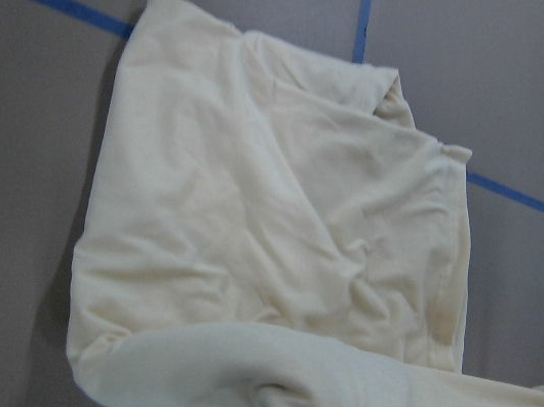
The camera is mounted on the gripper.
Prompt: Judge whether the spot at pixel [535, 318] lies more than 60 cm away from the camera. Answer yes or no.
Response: no

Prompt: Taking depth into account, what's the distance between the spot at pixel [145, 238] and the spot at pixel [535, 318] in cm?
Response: ~37.3 cm

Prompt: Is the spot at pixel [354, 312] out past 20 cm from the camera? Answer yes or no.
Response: yes

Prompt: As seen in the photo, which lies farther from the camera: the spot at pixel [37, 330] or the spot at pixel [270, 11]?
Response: the spot at pixel [270, 11]

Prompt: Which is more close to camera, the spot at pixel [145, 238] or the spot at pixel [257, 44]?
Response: the spot at pixel [145, 238]

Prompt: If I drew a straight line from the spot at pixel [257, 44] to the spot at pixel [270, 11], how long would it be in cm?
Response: ~4.5 cm

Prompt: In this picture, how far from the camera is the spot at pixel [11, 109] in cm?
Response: ~27.1 cm

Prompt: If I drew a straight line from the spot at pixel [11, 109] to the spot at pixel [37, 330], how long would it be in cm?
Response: ~12.3 cm

